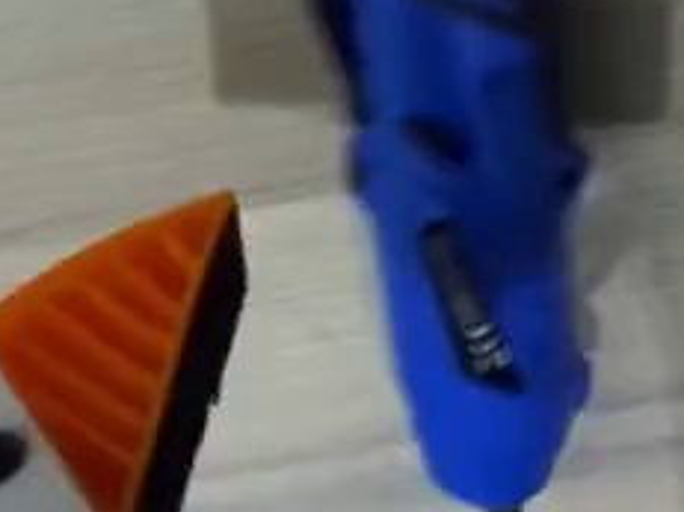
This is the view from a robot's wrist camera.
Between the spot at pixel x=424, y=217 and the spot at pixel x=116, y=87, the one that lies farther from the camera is the spot at pixel x=116, y=87.
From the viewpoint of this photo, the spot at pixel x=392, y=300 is 10.4 inches away.
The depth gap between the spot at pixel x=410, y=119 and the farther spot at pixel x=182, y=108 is 1.8 inches.
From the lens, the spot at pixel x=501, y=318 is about 10.0 inches away.
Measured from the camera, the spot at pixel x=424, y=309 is 10.1 inches away.
